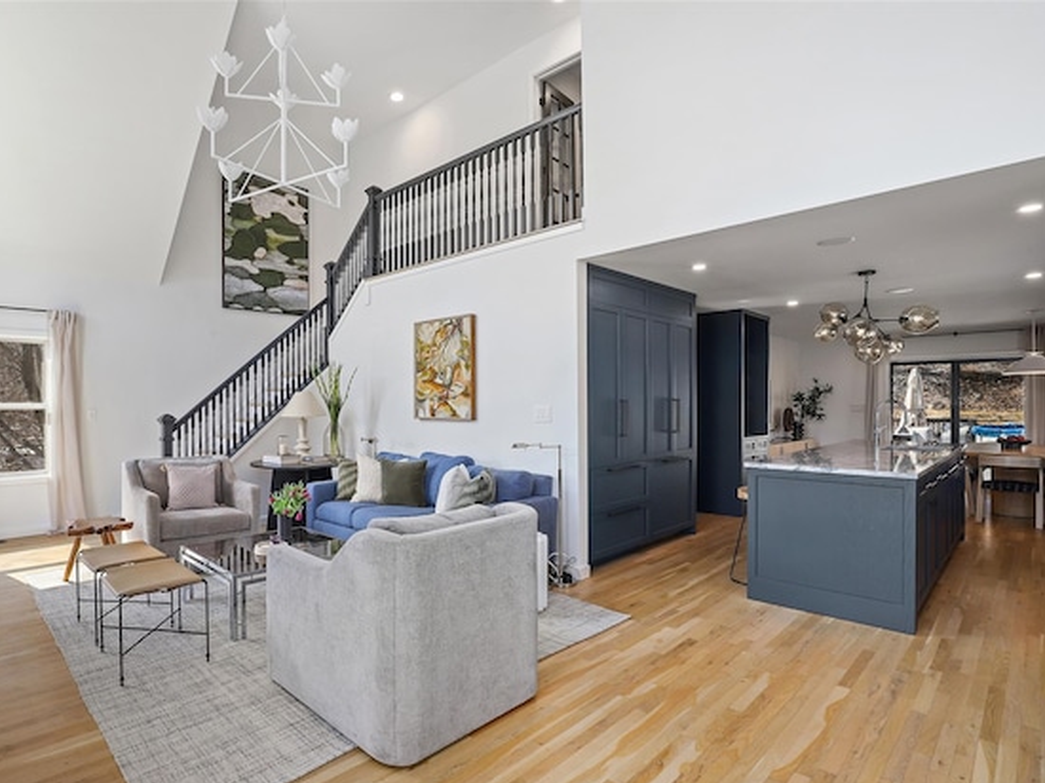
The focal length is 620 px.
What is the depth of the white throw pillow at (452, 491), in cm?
448.0
